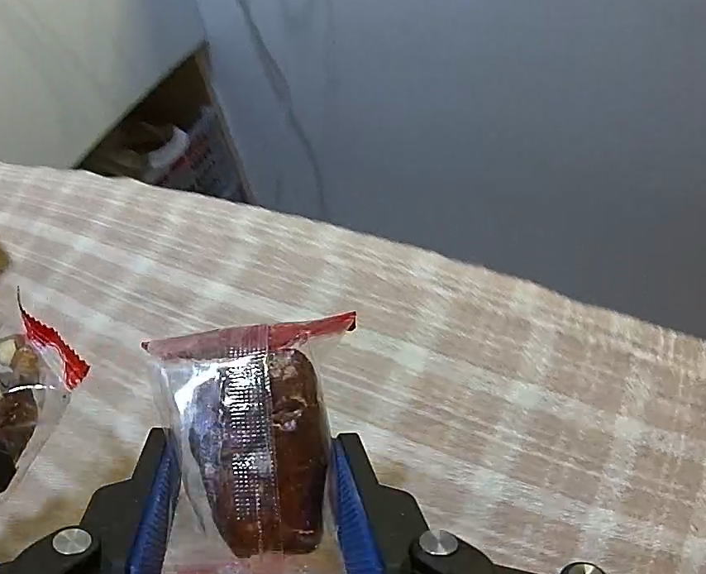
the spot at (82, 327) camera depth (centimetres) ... 23
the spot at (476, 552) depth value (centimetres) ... 8
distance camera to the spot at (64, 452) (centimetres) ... 19
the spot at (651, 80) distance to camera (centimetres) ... 46
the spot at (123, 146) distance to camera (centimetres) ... 70
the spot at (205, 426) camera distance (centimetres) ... 10
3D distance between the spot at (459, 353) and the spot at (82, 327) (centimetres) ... 18
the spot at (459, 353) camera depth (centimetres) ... 21
